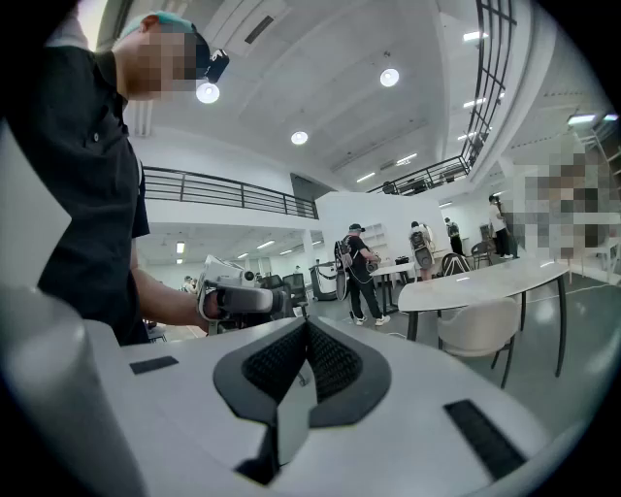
Point 332,248 is how far from the camera?
[A] 342 cm
[B] 135 cm
[C] 544 cm
[D] 215 cm
[C]
How much distance lies between point 361,154 and point 332,248, point to point?
[A] 1045 cm
[B] 121 cm
[C] 249 cm
[D] 510 cm
[D]
How far from the camera would you say point 250,138 is?
[A] 897 cm
[B] 412 cm
[B]
